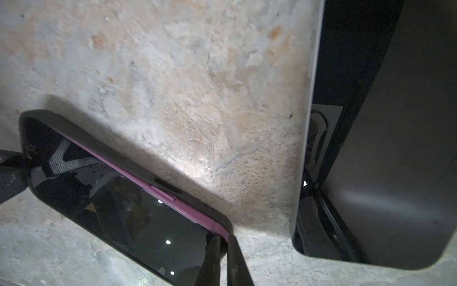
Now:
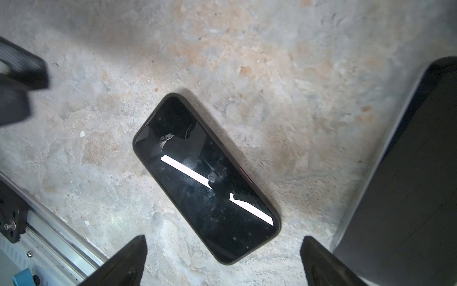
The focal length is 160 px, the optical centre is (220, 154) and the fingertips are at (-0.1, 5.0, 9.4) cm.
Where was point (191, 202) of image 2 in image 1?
[122, 237]
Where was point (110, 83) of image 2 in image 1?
out of view
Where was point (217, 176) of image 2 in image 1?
[128, 202]
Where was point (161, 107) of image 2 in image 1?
[26, 135]
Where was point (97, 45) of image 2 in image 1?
out of view
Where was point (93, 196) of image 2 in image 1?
[33, 255]
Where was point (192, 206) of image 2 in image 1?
[125, 242]
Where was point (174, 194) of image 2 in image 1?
[100, 230]
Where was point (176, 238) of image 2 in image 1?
[131, 272]
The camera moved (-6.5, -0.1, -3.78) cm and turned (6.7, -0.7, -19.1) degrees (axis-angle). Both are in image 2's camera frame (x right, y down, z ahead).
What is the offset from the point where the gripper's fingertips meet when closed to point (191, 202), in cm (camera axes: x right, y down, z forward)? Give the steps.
Match in image 1: (122, 237)
Lens distortion: small
With the camera's turn undone = (122, 237) rotated by (-6.7, 0.7, 19.1) degrees = (93, 222)
Shift in x = 93 - 191 = -98 px
Pixels from centre = 93 - 220 = -127 px
Depth = (focal length * move right - pixels from centre * move ahead) / shift = (160 * (-6.5) - (-127) * (-3.78)) / (-98) = (-1040 - 480.06) / (-98) = -1520.06 / (-98) = 15.5 cm
Right of the camera: about -2.8 cm
Down from the camera: about 4.3 cm
From the fingertips = (right, down, depth) - fingertips = (-2.8, 4.3, 15.5) - (-0.1, 5.0, 9.4) = (-2.7, -0.7, 6.1) cm
Would closing now pinch that exact spot? no
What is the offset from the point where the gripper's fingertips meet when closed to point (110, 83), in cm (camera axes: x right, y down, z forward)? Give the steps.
Match in image 1: out of view, so can't triangulate
Depth by eye: about 17.4 cm
Right of the camera: about -12.0 cm
Down from the camera: about -7.2 cm
From the fingertips = (right, down, depth) - fingertips = (-12.0, -7.2, 17.4) - (-0.1, 5.0, 9.4) = (-11.9, -12.2, 8.0) cm
Would closing now pinch that exact spot? no
